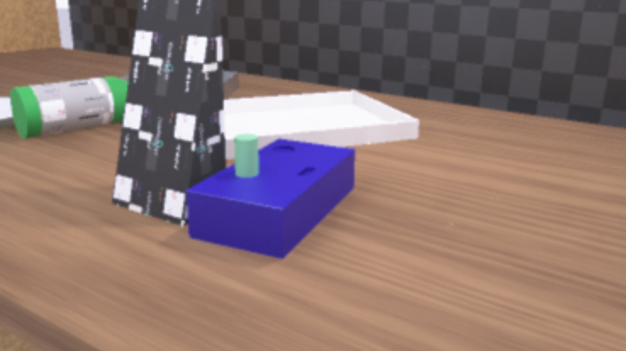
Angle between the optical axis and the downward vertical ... 69°
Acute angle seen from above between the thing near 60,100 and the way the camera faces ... 48°
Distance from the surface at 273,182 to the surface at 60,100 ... 34.2 centimetres
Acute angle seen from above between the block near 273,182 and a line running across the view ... 66°
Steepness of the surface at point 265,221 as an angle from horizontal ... 90°
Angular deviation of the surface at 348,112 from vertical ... 89°
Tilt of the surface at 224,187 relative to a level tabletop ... 0°
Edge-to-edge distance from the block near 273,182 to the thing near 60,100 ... 25.3 centimetres
